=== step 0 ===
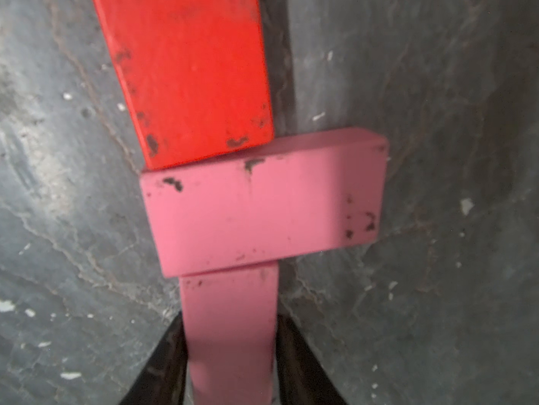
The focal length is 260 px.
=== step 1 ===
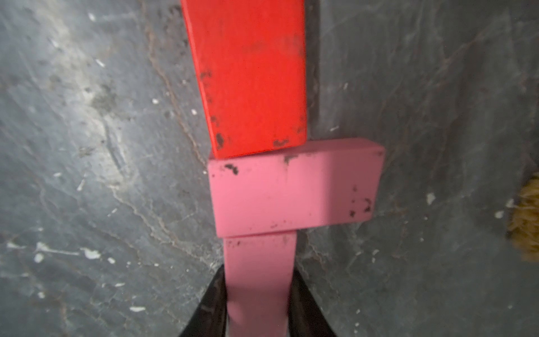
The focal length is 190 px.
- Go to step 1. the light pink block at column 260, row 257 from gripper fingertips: 3.1 centimetres
